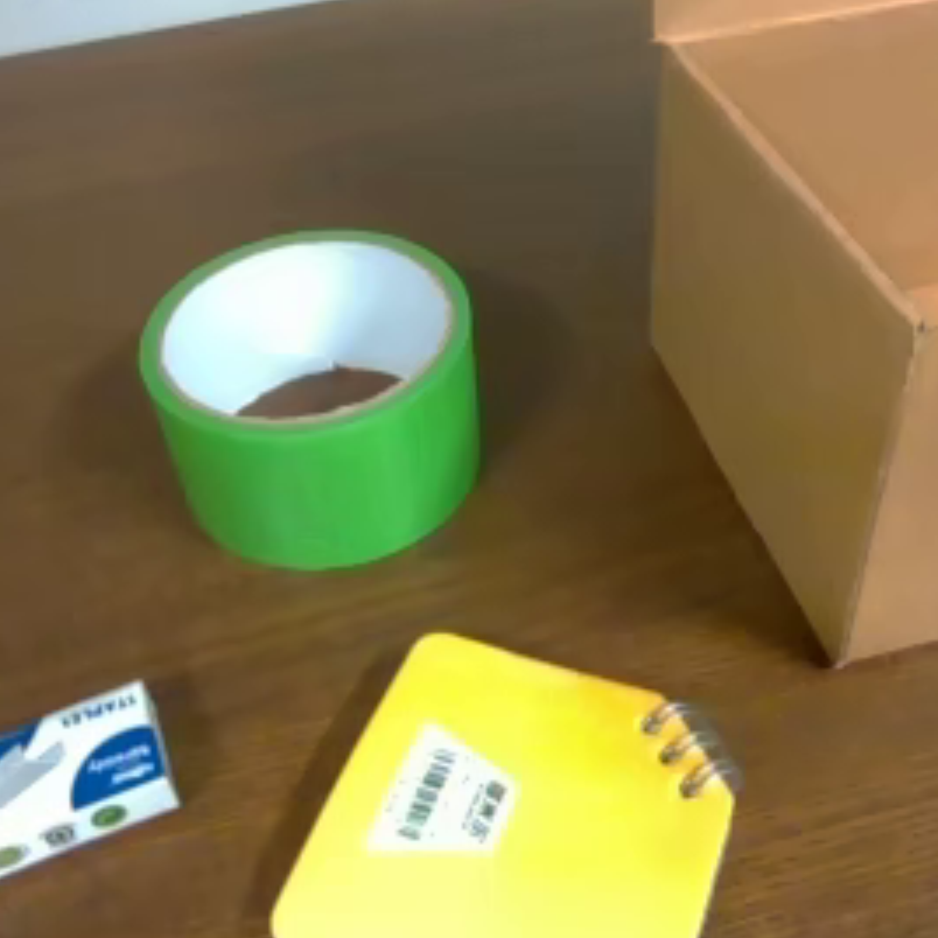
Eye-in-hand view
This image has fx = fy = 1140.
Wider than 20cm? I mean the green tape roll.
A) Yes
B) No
B
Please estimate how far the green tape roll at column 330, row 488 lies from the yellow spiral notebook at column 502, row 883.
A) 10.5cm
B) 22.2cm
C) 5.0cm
A
